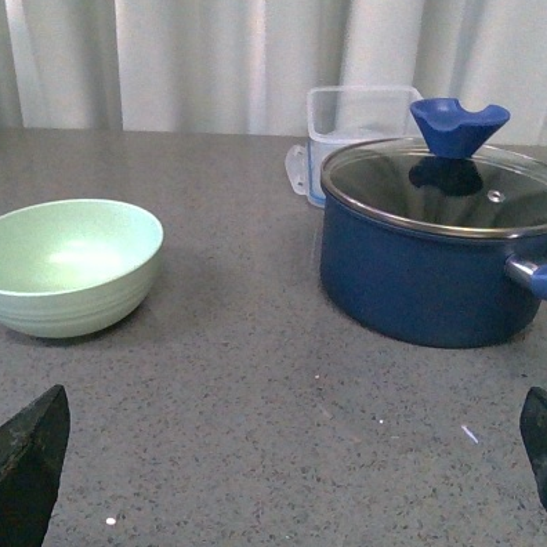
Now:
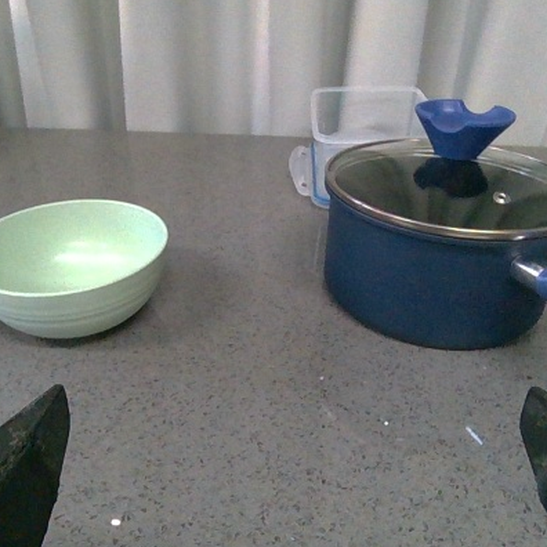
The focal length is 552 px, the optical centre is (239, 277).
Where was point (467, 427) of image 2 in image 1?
[462, 425]
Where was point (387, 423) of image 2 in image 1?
[382, 421]
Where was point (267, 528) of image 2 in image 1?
[262, 526]
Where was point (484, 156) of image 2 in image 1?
[478, 155]
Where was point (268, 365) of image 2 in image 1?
[264, 364]
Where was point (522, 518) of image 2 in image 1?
[516, 515]
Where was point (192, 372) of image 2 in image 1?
[188, 371]
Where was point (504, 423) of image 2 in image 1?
[499, 421]
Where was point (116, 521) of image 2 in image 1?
[111, 520]
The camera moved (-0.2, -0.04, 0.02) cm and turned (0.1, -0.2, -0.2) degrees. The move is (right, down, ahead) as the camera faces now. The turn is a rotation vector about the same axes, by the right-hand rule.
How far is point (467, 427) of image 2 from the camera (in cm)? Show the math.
Same point in image 1: (462, 425)
Lens distortion: small
Without the rotation = (462, 425) rotated by (-0.1, 0.2, 0.2) degrees = (464, 427)
Parallax in x = 464 - 467 = -3 px, too small to triangulate
Depth ≈ 30.4 cm
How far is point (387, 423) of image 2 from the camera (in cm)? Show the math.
Same point in image 1: (382, 421)
Lens distortion: small
Without the rotation = (382, 421) rotated by (-0.1, 0.2, 0.2) degrees = (384, 423)
Parallax in x = 384 - 387 = -3 px, too small to triangulate
Depth ≈ 30.7 cm
